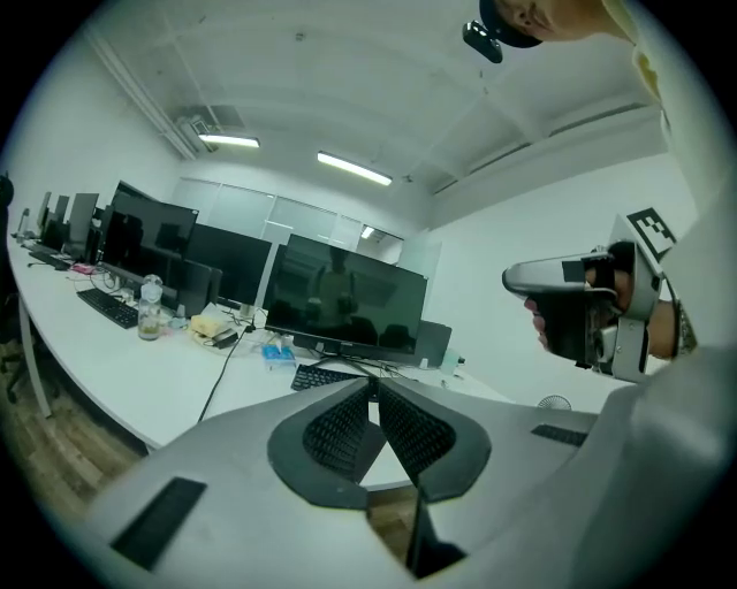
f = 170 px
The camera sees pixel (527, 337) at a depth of one thousand one hundred eighty-one millimetres.
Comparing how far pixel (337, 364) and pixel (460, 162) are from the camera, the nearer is pixel (337, 364).
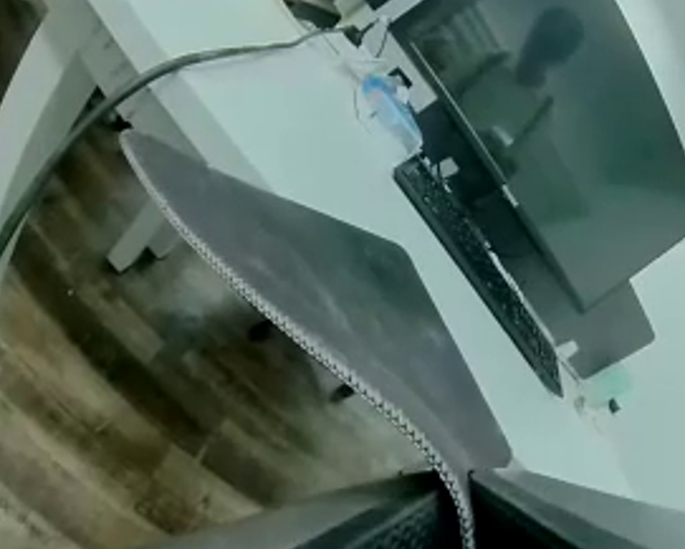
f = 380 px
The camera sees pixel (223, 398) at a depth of one thousand three millimetres.
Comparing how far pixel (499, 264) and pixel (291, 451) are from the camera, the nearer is pixel (499, 264).
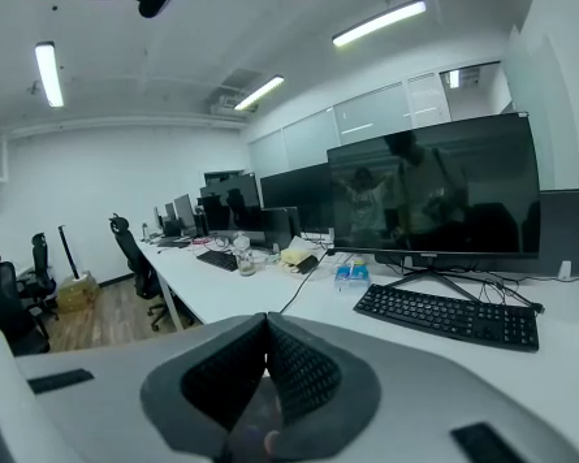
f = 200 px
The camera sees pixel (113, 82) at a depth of one thousand nine hundred twenty-five millimetres.
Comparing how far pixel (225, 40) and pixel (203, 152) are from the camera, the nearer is pixel (225, 40).
